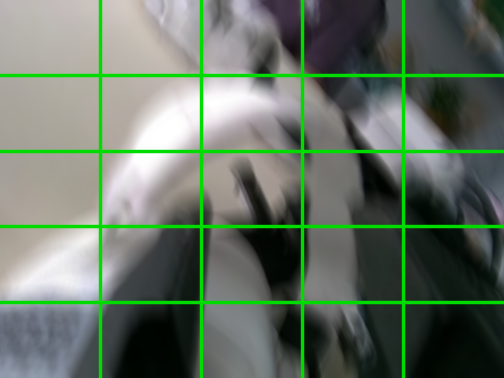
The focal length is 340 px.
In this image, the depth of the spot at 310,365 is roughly 13.9 cm.
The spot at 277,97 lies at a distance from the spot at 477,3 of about 149.8 cm.
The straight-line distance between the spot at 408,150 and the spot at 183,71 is 24.5 cm.
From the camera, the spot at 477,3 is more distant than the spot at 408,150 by 105.3 cm.
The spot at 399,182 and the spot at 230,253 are 6.9 cm apart.
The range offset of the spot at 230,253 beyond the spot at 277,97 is 2.7 cm.
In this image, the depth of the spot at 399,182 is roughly 12.6 cm.
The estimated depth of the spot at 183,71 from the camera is 31.7 cm.
